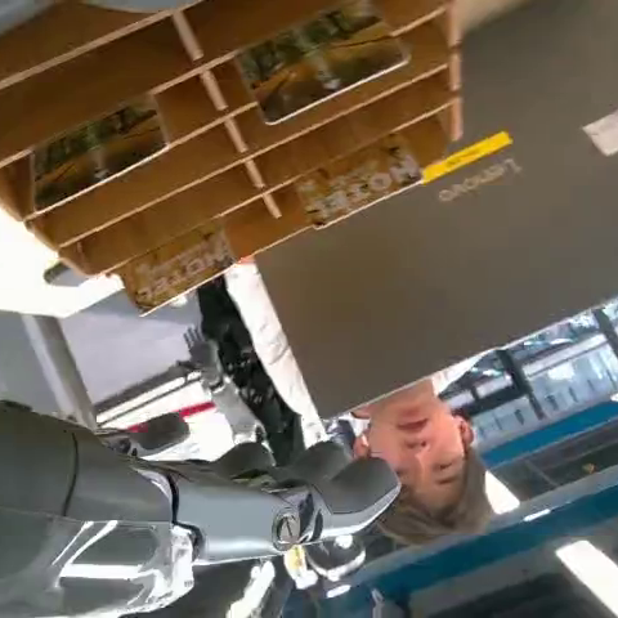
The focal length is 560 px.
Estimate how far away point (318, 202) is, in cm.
26.2
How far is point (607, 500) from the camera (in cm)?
367.3
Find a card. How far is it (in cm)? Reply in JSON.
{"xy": [89, 155], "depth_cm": 20.4}
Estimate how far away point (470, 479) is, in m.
0.840
